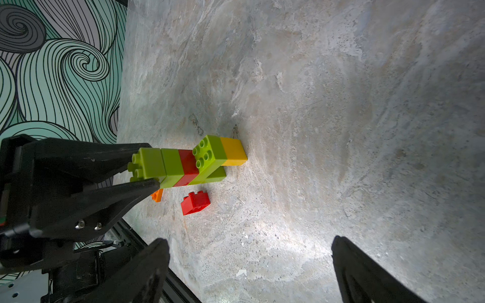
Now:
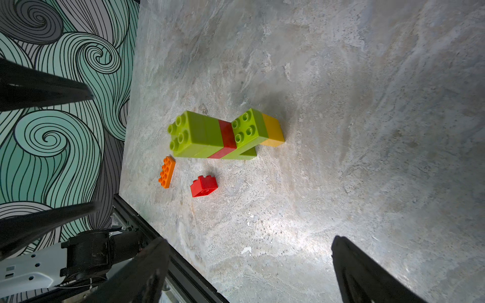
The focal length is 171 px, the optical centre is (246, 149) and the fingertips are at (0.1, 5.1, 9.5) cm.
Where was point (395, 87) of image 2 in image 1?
[397, 102]
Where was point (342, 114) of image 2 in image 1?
[339, 130]
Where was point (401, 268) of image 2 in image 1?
out of view
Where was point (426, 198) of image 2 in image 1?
[436, 227]
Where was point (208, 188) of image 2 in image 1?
[199, 205]
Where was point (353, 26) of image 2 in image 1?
[349, 33]
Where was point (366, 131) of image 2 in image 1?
[367, 149]
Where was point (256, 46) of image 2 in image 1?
[245, 54]
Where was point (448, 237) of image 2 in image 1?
[462, 272]
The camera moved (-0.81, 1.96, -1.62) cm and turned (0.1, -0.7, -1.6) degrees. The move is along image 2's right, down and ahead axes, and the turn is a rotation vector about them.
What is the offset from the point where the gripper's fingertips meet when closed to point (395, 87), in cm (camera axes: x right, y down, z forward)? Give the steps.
In image 1: (397, 102)
Lens distortion: small, but non-square pixels can throw off triangulation
Depth ~ 15.1 cm
Right of the camera ~ 13.1 cm
Down from the camera ~ -5.1 cm
Offset = (right, down, depth) - fingertips = (13.1, -5.1, 15.1) - (0.1, 5.1, 9.5) = (13.0, -10.2, 5.6) cm
Between the fingers? no
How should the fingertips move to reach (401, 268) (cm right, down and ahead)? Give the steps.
In image 1: out of view, so can't triangulate
Depth ~ 14.2 cm
Right of the camera ~ 12.9 cm
Down from the camera ~ 9.3 cm
Offset = (right, down, depth) - fingertips = (12.9, 9.3, 14.2) - (0.1, 5.1, 9.5) = (12.8, 4.2, 4.7) cm
Between the fingers? no
